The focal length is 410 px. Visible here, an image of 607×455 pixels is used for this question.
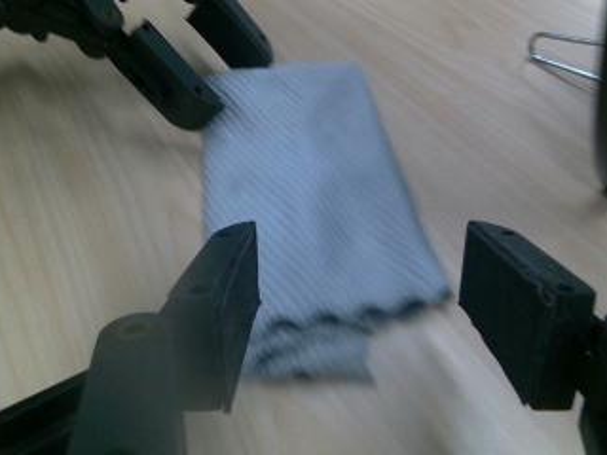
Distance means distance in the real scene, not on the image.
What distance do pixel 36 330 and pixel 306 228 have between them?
0.313ft

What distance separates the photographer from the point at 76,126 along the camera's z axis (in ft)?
0.645

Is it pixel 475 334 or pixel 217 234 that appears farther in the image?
pixel 475 334

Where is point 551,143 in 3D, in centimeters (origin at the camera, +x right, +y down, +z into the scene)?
(10.5, -3.6, 16.9)

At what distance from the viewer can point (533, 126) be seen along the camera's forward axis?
17.5 centimetres

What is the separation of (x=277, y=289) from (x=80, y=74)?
170 mm

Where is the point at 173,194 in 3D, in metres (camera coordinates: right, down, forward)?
(-0.052, -0.013, 0.168)

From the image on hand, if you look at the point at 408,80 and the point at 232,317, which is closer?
the point at 232,317

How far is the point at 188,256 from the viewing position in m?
0.151

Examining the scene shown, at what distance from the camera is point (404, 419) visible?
115 millimetres

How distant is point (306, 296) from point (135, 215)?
0.078 m

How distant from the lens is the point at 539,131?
0.568 feet

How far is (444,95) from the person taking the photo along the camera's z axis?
19.0cm

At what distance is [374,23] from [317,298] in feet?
0.560

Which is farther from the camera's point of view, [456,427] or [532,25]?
[532,25]

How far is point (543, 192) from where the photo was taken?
155 mm

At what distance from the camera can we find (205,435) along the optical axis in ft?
0.384

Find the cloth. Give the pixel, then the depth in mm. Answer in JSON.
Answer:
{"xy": [321, 218], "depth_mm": 150}
